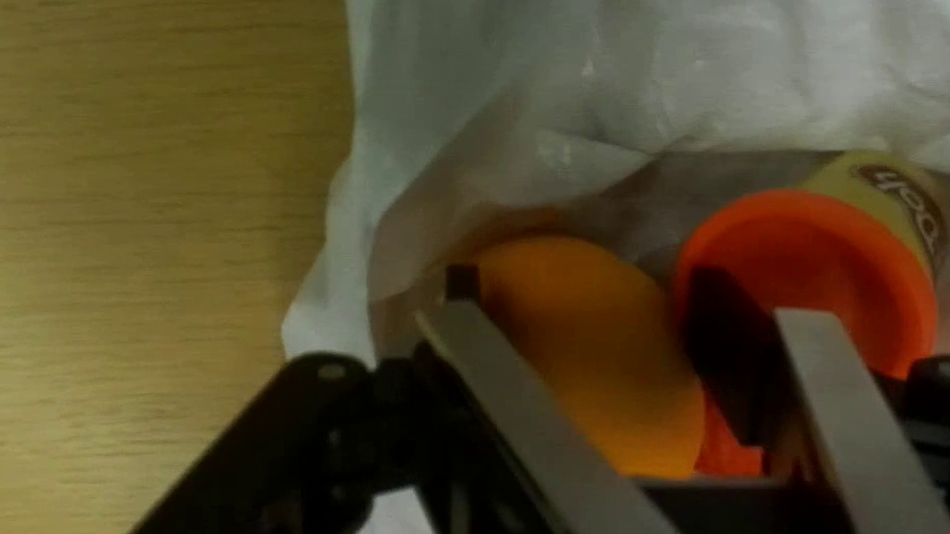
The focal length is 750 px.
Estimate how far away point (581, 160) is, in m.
0.194
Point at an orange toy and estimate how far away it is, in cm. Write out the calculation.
Pixel: (573, 303)
Opposite edges: (524, 238), (697, 455)
Span in the image = √((697 - 524)² + (455 - 238)²) = 278 px
Physical span ≈ 5.8 cm
Depth = focal length · physical span / span in the image = 750 · 5.8 / 278 = 15.6 cm
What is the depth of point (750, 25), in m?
0.181
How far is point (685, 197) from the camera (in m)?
0.204
